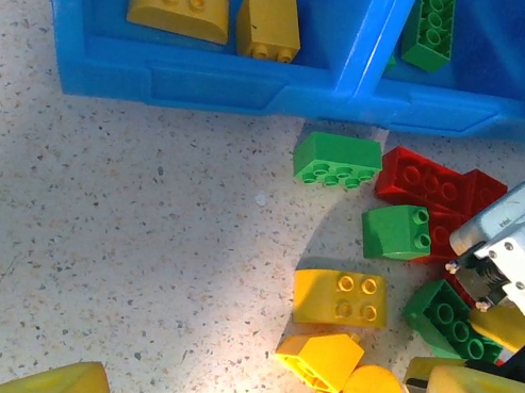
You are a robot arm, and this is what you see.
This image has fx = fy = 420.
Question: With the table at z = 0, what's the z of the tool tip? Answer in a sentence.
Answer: I'd estimate 5.7 inches.

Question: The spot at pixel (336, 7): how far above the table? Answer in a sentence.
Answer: It's 2.7 inches up.

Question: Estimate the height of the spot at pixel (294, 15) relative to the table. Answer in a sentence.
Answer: It's 1.4 inches up.

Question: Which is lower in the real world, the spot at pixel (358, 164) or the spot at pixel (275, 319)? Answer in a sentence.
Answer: It's the spot at pixel (275, 319).

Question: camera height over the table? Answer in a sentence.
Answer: The camera is at 9.3 inches.

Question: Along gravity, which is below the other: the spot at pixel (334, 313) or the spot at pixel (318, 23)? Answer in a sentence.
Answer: The spot at pixel (334, 313) is lower.

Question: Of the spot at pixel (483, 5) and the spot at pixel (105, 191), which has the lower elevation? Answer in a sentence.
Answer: The spot at pixel (105, 191) is lower.

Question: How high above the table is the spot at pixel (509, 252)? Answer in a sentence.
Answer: It's 5.3 inches up.

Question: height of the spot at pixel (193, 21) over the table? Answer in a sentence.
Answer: It's 0.8 inches up.

